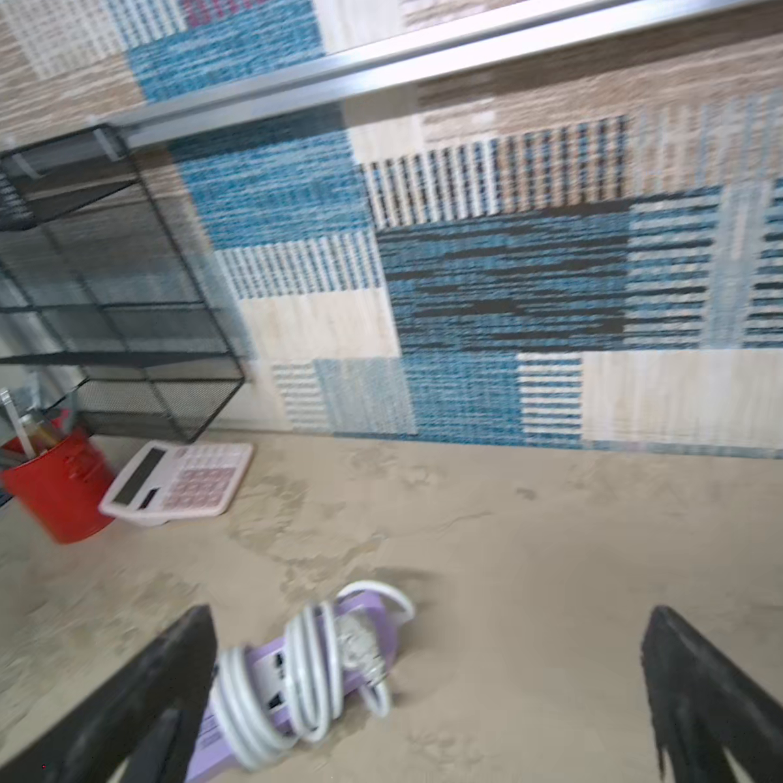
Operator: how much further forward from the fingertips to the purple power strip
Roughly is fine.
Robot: 4 in
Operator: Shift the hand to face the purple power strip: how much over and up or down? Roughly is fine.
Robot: left 6 in; down 10 in
